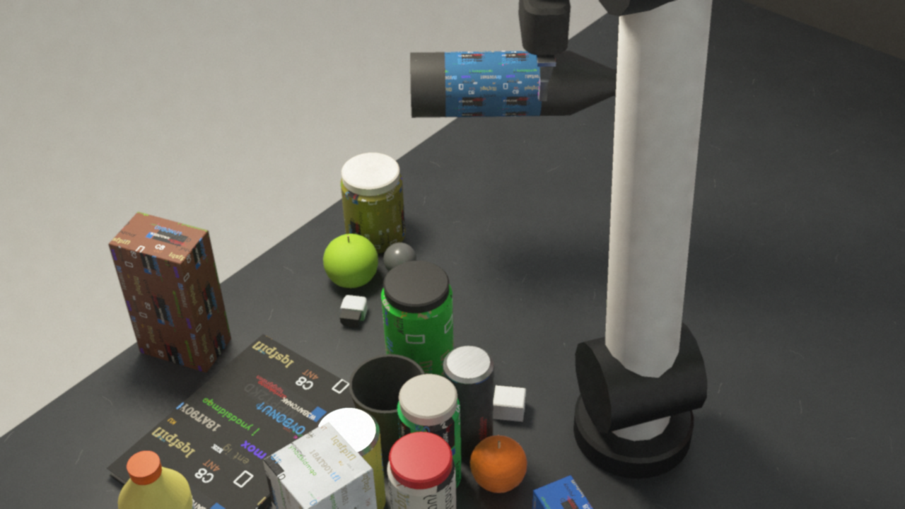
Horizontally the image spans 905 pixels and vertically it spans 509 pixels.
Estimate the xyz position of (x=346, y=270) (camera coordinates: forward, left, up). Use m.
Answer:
(1.449, 0.133, -0.020)

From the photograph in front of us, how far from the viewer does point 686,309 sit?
1.452m

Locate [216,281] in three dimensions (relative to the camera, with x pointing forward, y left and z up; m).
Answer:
(1.356, 0.276, -0.032)

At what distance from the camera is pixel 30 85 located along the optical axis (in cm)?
298.7

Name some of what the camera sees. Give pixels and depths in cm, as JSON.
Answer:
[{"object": "jar", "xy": [418, 314], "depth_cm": 129.0}, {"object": "box", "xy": [171, 290], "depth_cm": 130.6}]

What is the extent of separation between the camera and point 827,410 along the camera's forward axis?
1330 millimetres

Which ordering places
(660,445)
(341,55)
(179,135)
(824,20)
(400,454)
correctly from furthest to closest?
(341,55)
(179,135)
(824,20)
(660,445)
(400,454)

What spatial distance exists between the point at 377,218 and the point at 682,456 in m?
0.493

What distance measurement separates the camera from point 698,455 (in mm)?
1285

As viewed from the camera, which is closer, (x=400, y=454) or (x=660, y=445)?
(x=400, y=454)

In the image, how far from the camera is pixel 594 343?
1.220 m

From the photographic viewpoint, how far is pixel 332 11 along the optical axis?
10.599 feet

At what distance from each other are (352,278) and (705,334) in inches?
17.46

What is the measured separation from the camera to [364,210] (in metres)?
1.481

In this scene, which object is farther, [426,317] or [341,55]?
[341,55]

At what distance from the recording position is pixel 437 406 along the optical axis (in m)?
1.162

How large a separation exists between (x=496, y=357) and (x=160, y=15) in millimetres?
2179

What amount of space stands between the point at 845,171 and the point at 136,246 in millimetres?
987
